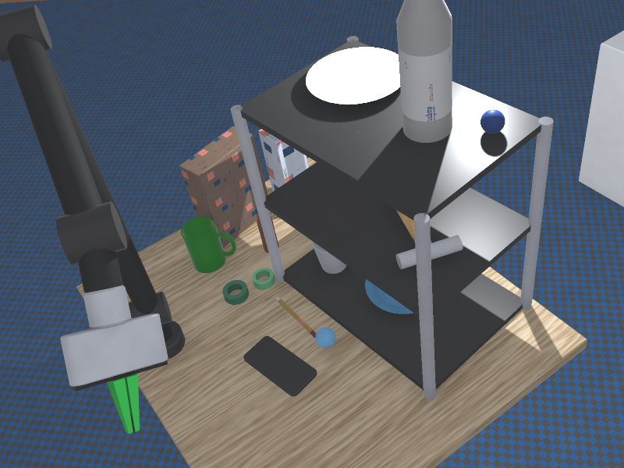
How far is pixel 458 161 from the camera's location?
1035 millimetres

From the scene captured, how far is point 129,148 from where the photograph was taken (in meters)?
3.574

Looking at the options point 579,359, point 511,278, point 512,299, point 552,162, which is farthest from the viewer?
point 552,162

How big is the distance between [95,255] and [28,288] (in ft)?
7.589

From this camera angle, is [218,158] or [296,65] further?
[296,65]

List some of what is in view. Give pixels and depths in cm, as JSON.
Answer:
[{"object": "pen", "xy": [296, 317], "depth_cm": 143.1}, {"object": "ball", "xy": [325, 337], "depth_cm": 135.2}]

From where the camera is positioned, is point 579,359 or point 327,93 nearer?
point 327,93

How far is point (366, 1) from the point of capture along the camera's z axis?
4329mm

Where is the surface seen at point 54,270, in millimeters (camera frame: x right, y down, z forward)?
(-1100, 155, 3012)

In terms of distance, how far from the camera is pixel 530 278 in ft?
4.302

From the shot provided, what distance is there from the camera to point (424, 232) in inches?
38.09

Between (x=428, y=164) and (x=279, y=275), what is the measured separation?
558 mm

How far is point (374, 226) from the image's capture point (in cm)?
127.1

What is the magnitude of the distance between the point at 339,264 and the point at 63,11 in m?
4.134

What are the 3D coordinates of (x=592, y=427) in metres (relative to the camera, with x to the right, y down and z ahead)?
(0.863, 0.594, 2.167)

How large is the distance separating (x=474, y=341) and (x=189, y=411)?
552 millimetres

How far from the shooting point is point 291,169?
1.571m

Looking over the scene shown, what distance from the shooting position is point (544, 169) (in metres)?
1.128
